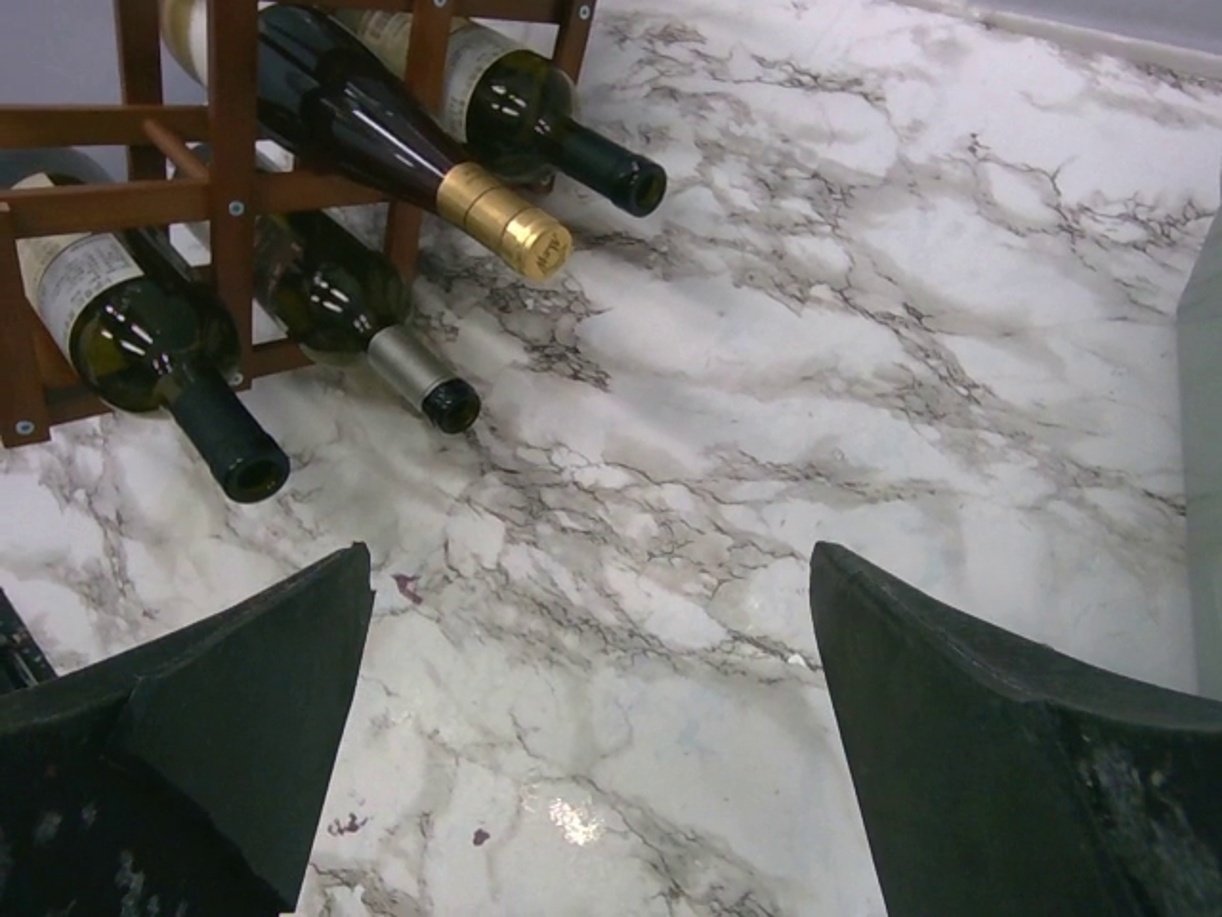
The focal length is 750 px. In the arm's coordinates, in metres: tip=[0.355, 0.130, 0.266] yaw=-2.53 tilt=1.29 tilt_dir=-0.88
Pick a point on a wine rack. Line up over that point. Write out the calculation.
Wine rack: pixel (44, 396)
Where the gripper would land: (756, 696)
Offset right in the image: about -0.329 m
Offset up in the image: about 0.145 m
Image right, in the arm's axes = (cos(yaw), sin(yaw)) = (cos(-2.53), sin(-2.53)) = (-0.819, -0.574)
Image up, in the arm's axes = (-sin(yaw), cos(yaw)) = (0.574, -0.819)
Move = offset right * image right + offset up * image up = -0.329 * (-0.819, -0.574) + 0.145 * (0.574, -0.819) = (0.353, 0.070) m
Goal = tip + move = (0.355, 0.130) + (0.353, 0.070) = (0.708, 0.200) m
Length of the move = sqrt(0.353^2 + 0.070^2) = 0.360 m
Already lined up (within 0.02 m)? 0.360 >= 0.02, so no
